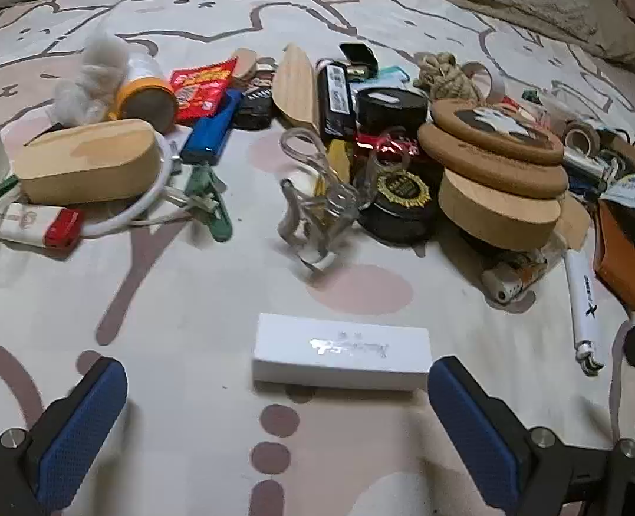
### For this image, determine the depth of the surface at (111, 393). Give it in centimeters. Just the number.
9.0

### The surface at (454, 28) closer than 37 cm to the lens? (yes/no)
No.

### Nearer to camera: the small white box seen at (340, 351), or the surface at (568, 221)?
small white box seen at (340, 351)

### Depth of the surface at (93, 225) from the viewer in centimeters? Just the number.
15.6

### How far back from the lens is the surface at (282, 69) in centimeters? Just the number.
24.6

